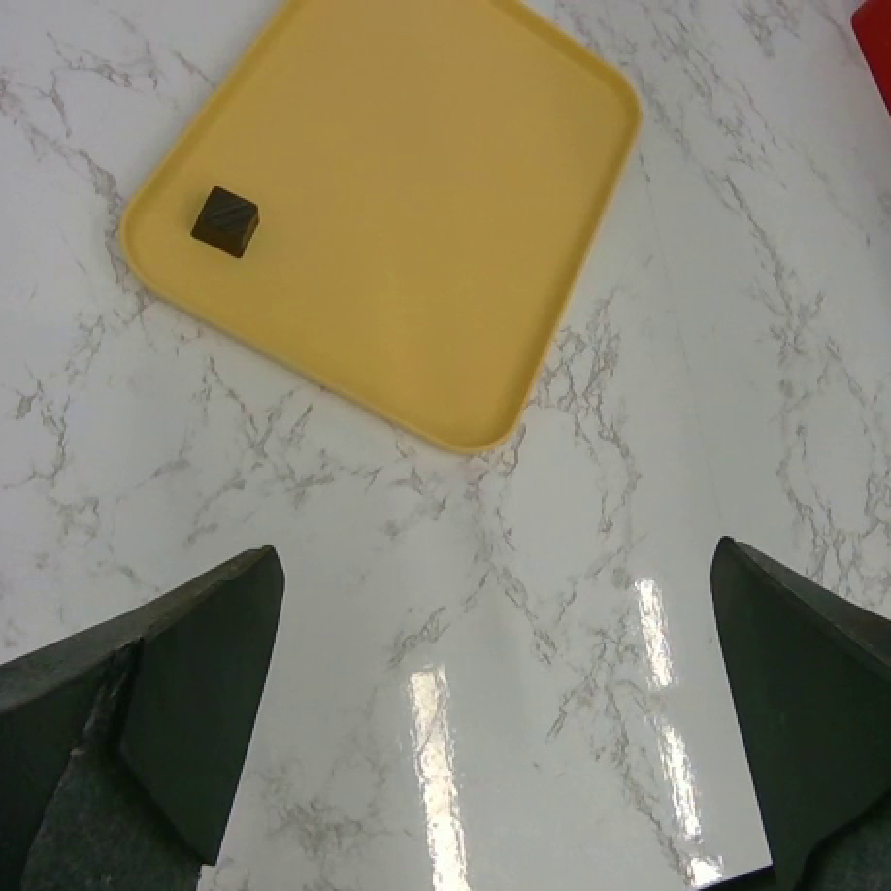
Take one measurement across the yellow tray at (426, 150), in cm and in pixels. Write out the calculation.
Real size ≈ 22.3 cm
Edge pixels: (220, 87), (575, 274)
Size in pixels = √((575 − 220)² + (274 − 87)²) = 401 px
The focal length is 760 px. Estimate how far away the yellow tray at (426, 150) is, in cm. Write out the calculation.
Depth = focal length × real size / size in pixels = 760 × 22.3 / 401 = 42.3 cm
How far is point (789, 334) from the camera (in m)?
0.53
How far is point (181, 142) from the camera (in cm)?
38.0
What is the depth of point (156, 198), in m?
0.38
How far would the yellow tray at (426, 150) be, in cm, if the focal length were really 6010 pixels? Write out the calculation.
Depth = focal length × real size / size in pixels = 6010 × 22.3 / 401 = 334.2 cm
